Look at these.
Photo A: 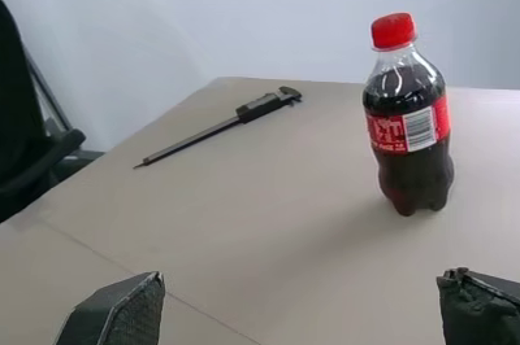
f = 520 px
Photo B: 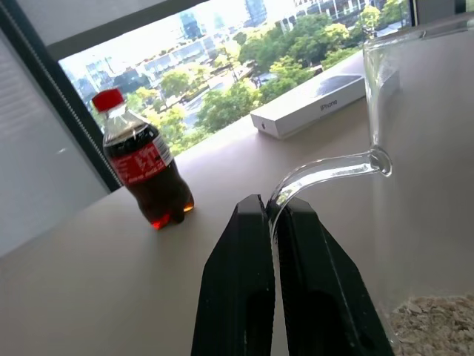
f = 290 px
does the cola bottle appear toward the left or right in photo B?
left
